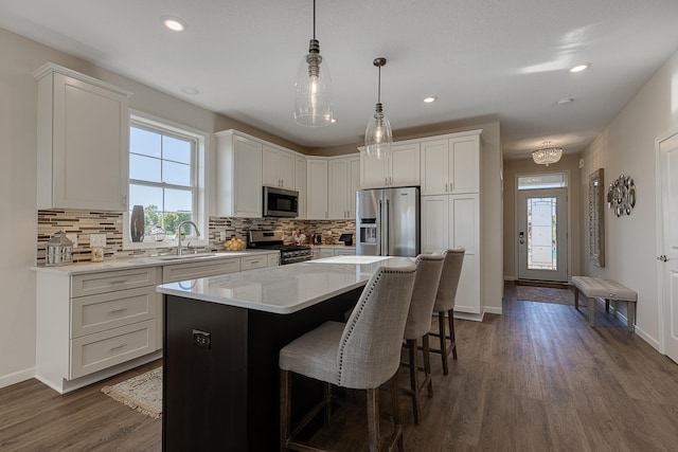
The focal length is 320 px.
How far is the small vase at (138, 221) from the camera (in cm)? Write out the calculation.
Endpoints: (137, 205), (137, 242)
Physical size ~ 37.8 cm
Size in the image = 242 - 205 = 37 px
Depth = focal length * physical size / size in the image = 320 * 37.8 / 37 = 326.9 cm
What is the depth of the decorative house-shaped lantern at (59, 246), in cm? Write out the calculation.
Endpoints: (59, 230), (59, 265)
Physical size ~ 27.3 cm
Size in the image = 265 - 230 = 35 px
Depth = focal length * physical size / size in the image = 320 * 27.3 / 35 = 249.6 cm
